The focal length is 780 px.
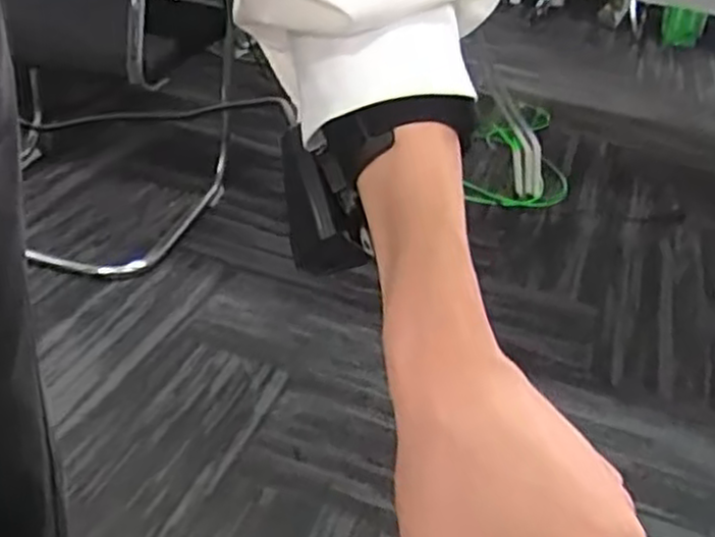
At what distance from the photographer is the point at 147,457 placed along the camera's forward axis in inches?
48.69

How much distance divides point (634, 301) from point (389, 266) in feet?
5.52

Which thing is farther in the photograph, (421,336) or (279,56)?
(279,56)

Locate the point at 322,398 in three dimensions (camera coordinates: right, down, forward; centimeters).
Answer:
(-6.0, 22.4, 136.7)

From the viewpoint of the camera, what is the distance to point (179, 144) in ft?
6.67

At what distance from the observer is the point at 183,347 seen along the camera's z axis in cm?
145.6

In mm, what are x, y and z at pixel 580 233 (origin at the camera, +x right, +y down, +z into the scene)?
(581, -91, 2013)

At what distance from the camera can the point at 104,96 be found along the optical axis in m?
2.56

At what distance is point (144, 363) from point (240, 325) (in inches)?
7.53

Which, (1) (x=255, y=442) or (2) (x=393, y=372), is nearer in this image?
(2) (x=393, y=372)

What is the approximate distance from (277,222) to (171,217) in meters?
0.25

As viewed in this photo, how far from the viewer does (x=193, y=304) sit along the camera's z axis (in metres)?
1.55

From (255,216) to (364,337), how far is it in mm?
575

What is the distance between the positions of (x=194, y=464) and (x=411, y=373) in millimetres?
1011

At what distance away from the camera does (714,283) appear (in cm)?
183.3

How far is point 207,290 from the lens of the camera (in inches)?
62.16

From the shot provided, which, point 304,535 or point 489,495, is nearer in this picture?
point 489,495

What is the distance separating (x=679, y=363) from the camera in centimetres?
169.2

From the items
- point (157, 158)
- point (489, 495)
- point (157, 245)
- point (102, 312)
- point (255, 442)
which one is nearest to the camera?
point (489, 495)

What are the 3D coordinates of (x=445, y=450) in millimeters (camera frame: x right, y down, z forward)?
(30, 61, 265)

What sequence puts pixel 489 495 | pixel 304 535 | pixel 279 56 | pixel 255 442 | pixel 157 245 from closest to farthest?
pixel 489 495 < pixel 279 56 < pixel 304 535 < pixel 255 442 < pixel 157 245

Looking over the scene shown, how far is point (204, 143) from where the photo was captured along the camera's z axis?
78.72 inches

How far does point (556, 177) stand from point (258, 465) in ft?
4.17
